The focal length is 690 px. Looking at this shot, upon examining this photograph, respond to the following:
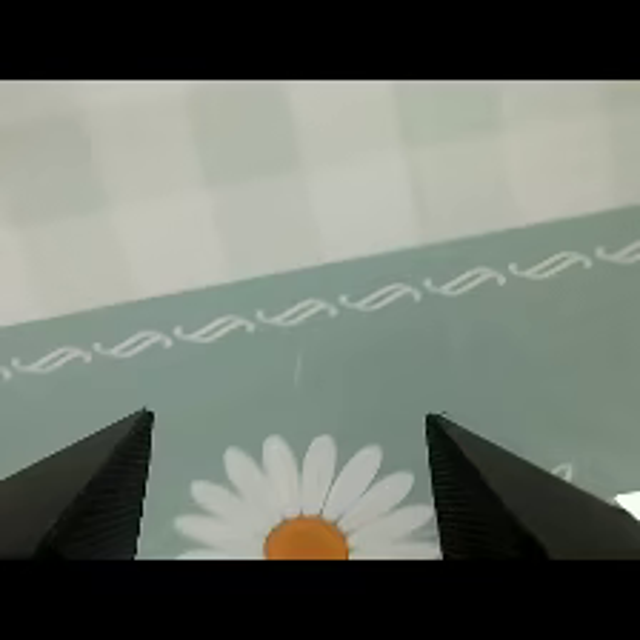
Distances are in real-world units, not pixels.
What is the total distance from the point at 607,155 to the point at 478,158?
5.1 centimetres

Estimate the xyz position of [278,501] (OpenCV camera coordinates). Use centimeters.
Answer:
(-0.9, 7.6, 30.5)

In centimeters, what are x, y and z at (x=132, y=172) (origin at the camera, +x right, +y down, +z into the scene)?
(-6.4, -6.2, 26.8)

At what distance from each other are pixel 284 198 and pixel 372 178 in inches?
1.41

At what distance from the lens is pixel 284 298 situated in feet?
0.93

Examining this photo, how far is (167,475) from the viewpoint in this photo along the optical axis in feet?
0.99

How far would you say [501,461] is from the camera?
0.10 meters

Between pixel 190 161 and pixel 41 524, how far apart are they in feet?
0.69

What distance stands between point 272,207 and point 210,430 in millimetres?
99

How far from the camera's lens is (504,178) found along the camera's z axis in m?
0.27

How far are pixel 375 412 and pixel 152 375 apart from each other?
0.315 feet

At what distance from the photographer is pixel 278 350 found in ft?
0.94

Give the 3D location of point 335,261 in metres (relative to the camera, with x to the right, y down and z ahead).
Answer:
(0.015, -0.028, 0.279)

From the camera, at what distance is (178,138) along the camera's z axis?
26.5 cm

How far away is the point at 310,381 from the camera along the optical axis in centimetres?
29.1

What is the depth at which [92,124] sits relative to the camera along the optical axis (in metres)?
0.26

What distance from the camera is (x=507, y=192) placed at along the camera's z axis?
0.893ft

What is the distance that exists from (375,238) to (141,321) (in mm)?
102
